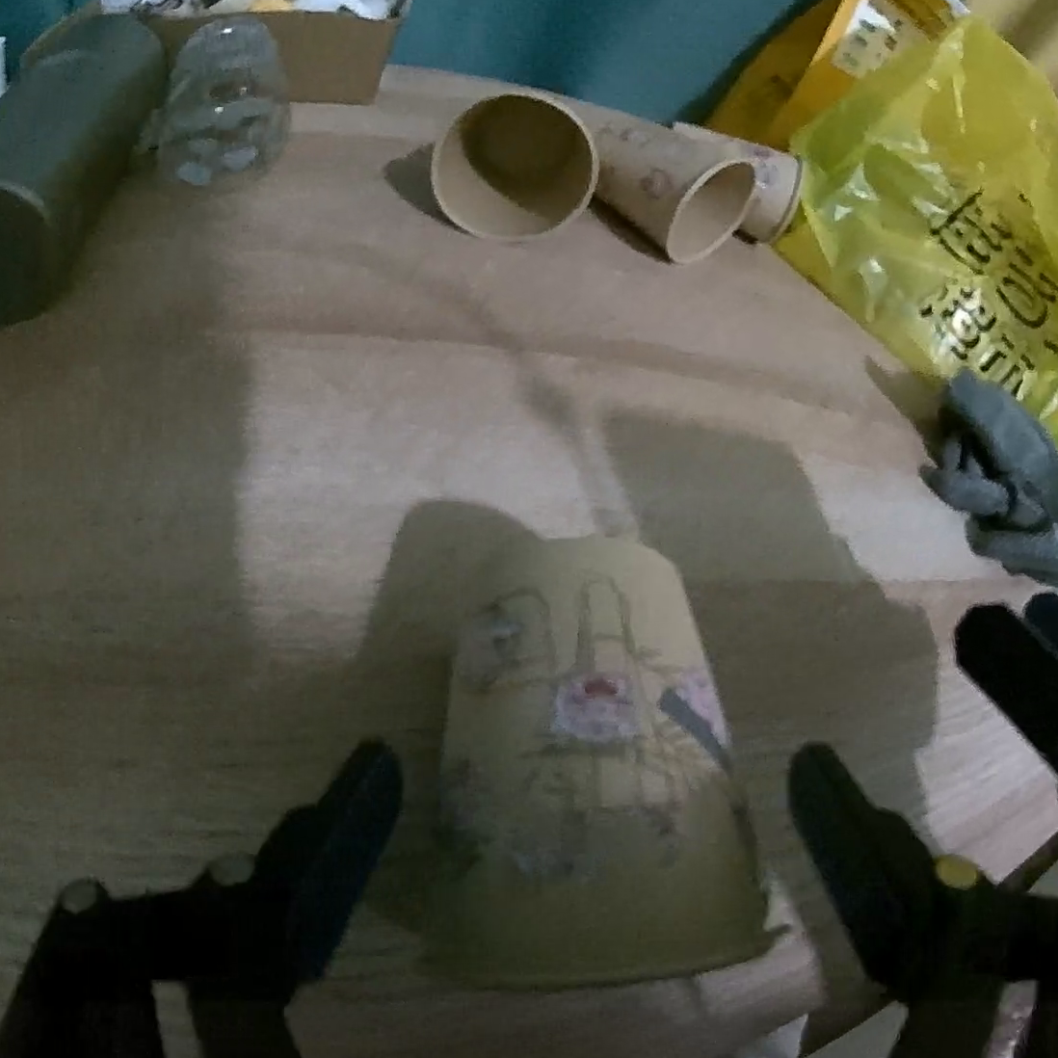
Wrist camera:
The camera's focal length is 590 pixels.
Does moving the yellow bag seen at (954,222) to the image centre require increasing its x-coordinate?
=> No.
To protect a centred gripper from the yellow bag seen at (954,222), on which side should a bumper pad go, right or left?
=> Right.
